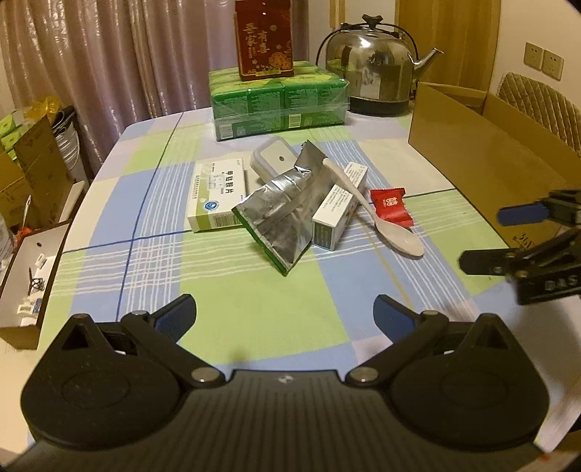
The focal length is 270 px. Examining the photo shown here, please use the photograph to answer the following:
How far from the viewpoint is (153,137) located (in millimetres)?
505

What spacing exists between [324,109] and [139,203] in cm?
36.0

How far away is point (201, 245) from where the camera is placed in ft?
0.960

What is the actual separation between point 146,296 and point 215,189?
15.3 cm

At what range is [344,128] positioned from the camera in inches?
19.58

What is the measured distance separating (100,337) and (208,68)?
4.913ft

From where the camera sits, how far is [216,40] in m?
1.113

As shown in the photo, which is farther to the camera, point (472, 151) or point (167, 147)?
point (167, 147)

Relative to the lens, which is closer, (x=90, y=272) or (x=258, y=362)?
(x=258, y=362)

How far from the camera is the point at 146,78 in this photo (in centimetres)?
107.9

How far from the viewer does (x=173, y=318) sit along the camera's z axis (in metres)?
0.107

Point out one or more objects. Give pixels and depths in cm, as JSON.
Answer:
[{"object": "silver foil pouch", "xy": [279, 214], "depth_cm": 26.4}, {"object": "red carton", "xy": [263, 39], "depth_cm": 39.8}, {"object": "green tissue pack", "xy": [277, 105], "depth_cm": 44.4}, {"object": "steel kettle", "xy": [374, 69], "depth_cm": 49.7}, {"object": "small white lidded tub", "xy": [274, 157], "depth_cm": 34.0}, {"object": "green-and-white pill box", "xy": [217, 196], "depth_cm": 31.4}]

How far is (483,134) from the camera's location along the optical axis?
0.270 meters

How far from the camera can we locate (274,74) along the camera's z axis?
1.495ft

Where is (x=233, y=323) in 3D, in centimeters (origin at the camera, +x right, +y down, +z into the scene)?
(-4.6, 8.1, 22.5)

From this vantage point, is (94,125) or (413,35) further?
(94,125)

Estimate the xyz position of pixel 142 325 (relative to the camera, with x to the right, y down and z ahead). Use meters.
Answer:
(-0.050, 0.033, 0.080)

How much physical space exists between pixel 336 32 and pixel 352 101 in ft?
0.606
